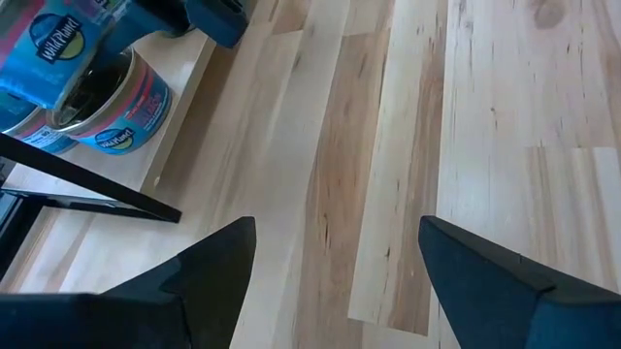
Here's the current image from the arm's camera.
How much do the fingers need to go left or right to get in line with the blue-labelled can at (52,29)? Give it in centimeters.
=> 16.3 centimeters left
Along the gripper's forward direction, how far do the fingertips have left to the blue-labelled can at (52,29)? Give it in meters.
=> 0.105 meters
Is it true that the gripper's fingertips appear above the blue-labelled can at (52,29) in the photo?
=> no
